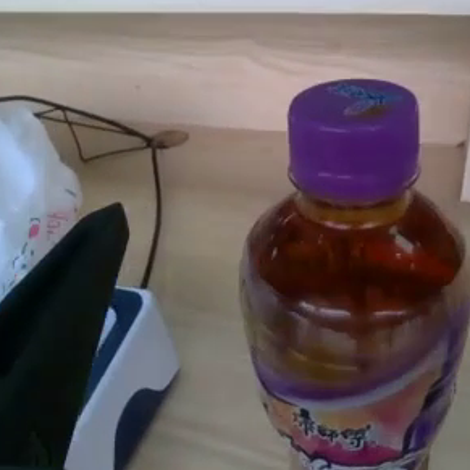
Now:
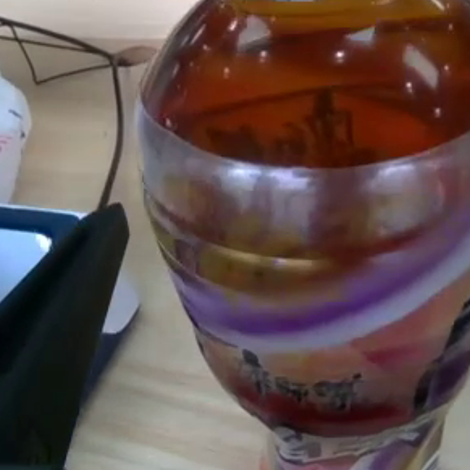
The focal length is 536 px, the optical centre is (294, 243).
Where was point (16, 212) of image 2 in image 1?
hidden
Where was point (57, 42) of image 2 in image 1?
[102, 125]
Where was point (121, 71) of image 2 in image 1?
[159, 153]
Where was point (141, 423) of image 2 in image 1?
[182, 468]
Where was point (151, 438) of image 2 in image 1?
out of view
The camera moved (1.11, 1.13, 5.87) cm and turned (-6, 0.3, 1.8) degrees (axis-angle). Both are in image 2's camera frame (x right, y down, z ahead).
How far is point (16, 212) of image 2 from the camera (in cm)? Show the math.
In image 1: hidden, so can't triangulate
Depth by eye ≈ 25.3 cm
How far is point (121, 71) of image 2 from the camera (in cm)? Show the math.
In image 1: (159, 153)
Lens distortion: small
Corrected for the turn = (159, 153) rotated by (6, -0.3, -1.8) degrees = (149, 98)
Parallax in x = 149 - 121 = 28 px
Pixels from centre = 149 - 294 = -145 px
Depth = (focal length · move right - pixels from centre · move ahead) / parallax = (536 · 1.11 - (-145) · 5.87) / 28 = (594.96 - (-851.15)) / 28 = 1446.11 / 28 = 51.6 cm
